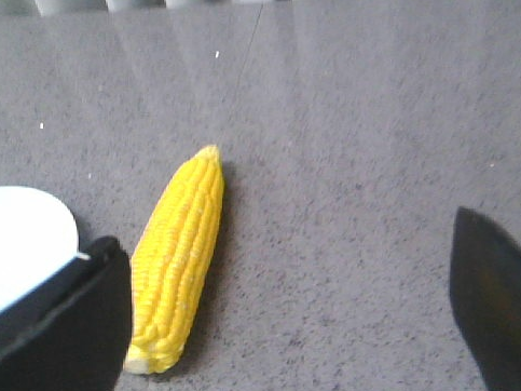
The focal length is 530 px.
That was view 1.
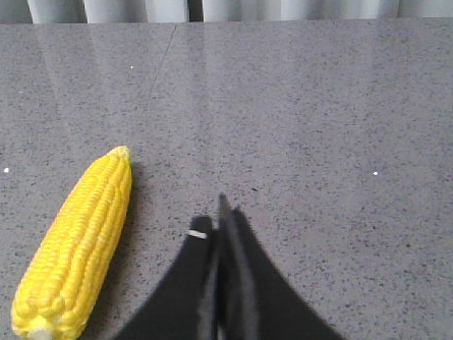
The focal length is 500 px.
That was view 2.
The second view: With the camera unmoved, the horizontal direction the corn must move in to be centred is right.
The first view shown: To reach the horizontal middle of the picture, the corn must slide right.
